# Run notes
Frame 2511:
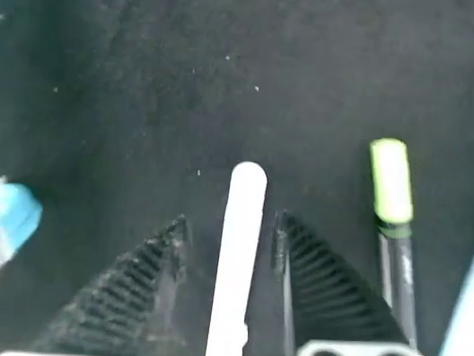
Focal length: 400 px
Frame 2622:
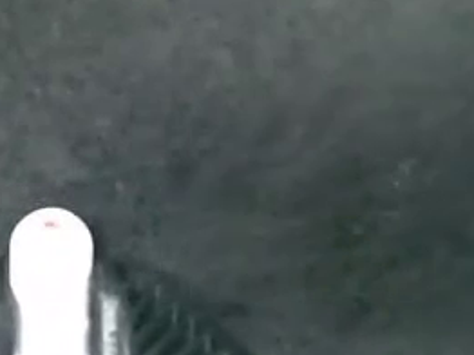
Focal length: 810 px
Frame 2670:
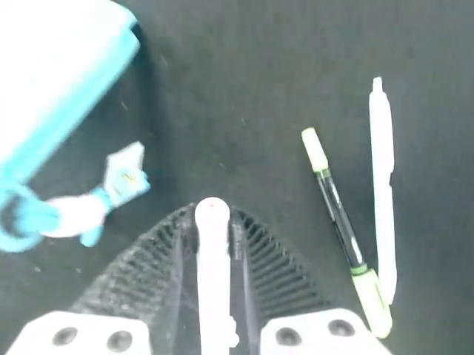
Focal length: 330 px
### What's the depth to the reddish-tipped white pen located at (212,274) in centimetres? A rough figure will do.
13

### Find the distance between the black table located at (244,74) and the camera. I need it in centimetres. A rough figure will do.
23

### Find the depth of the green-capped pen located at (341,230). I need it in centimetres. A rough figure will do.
22

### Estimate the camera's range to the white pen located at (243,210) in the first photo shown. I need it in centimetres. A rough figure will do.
15

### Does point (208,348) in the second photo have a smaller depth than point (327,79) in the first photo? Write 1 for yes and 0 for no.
1

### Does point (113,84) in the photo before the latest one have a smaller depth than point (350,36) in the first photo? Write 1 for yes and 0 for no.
1

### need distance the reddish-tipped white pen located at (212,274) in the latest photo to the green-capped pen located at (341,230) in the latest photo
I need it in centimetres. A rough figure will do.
12

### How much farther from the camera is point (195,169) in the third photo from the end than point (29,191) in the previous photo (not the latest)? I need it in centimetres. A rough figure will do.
3

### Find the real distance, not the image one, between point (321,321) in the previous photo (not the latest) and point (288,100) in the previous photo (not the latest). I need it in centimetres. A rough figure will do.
4

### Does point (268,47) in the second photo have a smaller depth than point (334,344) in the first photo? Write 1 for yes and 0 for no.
0

